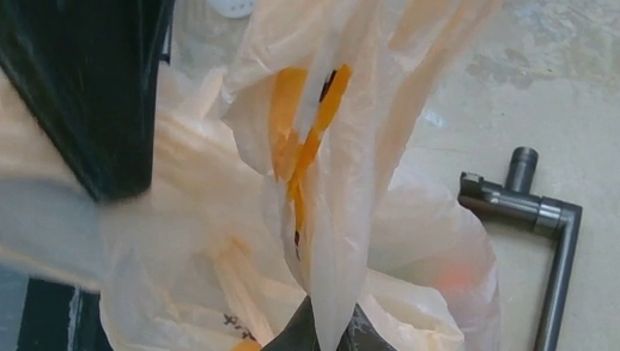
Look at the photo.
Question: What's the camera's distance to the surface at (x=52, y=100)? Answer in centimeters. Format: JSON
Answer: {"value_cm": 9.5}

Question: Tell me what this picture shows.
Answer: A crumpled, translucent whitish plastic bag with orange markings fills the middle of the view, with dark gripper parts at the left and bottom and a dark grey metal piece on a pale surface to the right.

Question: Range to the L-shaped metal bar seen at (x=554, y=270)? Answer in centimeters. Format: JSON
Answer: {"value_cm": 34.1}

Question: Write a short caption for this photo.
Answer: A thin, pale plastic bag with orange markings hangs in front of a gripper camera.

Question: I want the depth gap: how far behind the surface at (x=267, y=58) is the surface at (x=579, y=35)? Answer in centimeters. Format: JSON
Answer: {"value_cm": 36.1}

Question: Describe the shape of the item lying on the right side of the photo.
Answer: It is bent at roughly a right angle, with a short stub sticking up from its upper arm.

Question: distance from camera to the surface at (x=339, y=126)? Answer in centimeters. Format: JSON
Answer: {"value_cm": 10.0}

